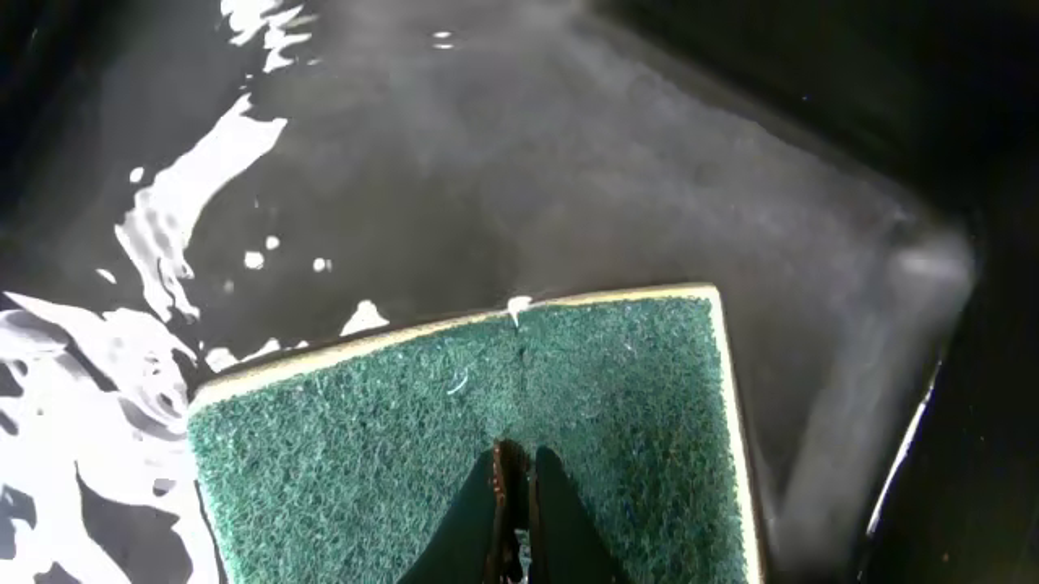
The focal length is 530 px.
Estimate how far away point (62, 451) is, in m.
0.103
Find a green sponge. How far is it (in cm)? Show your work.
Pixel: (344, 432)
Edge pixels: (201, 485), (741, 431)
Apparent size = √((741 − 201)² + (485 − 431)²) = 543 px
Real size ≈ 11.2 cm
Distance from the camera = focal length × real size / apparent size = 530 × 11.2 / 543 = 10.9 cm
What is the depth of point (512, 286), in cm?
11.2
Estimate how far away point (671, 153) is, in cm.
11.0
